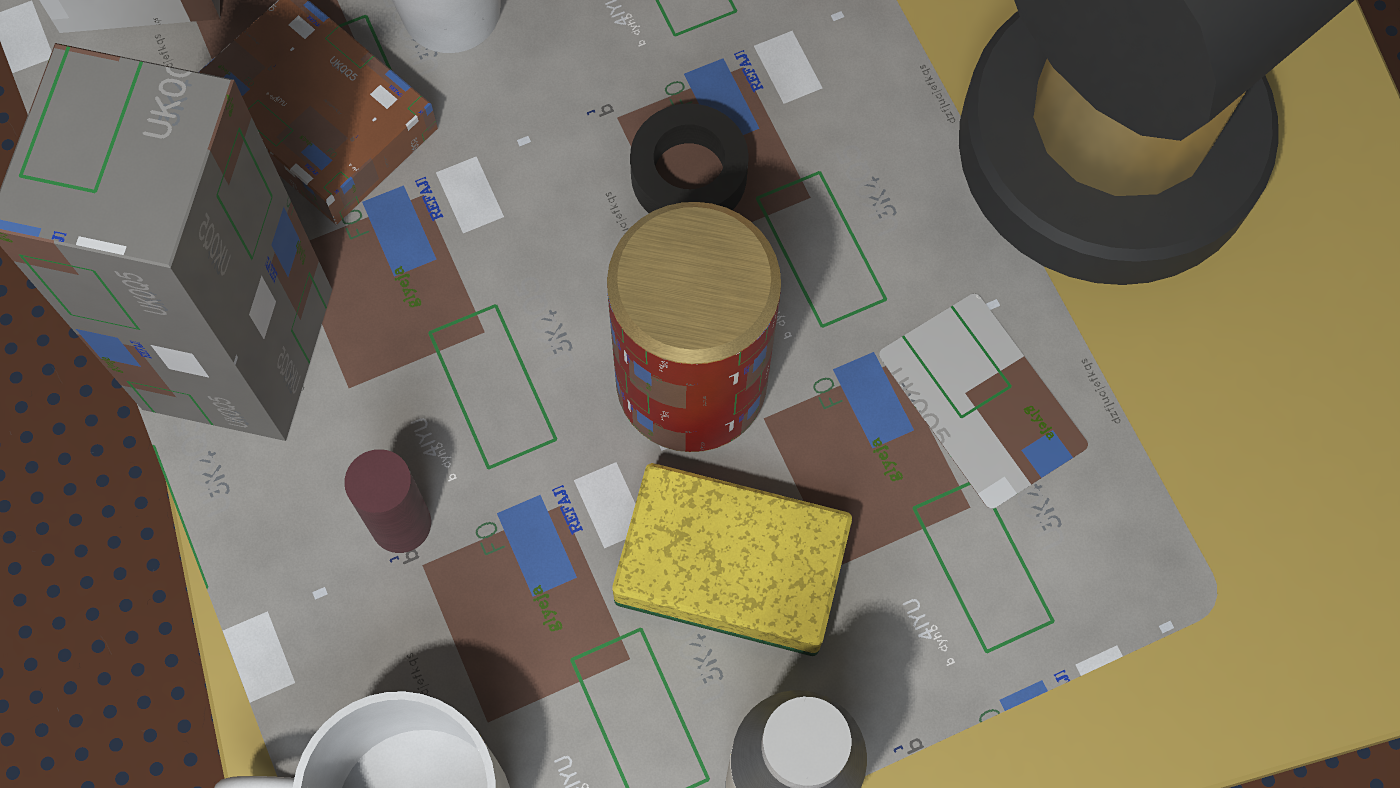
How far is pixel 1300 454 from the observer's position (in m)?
0.81

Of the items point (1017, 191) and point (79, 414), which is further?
point (79, 414)

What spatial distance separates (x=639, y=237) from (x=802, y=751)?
0.20 m

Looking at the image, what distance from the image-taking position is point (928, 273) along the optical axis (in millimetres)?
836

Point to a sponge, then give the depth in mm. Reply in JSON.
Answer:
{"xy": [732, 559], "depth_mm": 765}

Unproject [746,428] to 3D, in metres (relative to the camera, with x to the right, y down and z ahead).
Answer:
(0.020, 0.015, 0.805)

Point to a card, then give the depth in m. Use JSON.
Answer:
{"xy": [983, 400], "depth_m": 0.817}

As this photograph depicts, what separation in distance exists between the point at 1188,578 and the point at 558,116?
0.35m

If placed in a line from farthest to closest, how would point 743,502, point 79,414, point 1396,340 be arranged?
point 79,414 → point 1396,340 → point 743,502

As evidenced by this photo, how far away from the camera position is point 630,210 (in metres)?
0.84

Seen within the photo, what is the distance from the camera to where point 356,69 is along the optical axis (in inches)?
32.93

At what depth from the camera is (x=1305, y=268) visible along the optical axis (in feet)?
2.75

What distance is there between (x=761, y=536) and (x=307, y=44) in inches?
11.99

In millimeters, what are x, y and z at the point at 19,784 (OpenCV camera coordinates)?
(-557, 319, 1525)

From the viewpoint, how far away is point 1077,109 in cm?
77.1

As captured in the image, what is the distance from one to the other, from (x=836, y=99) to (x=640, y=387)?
19.9cm

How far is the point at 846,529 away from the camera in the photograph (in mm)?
771

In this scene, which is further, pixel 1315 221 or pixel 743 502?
pixel 1315 221

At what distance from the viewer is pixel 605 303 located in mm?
830
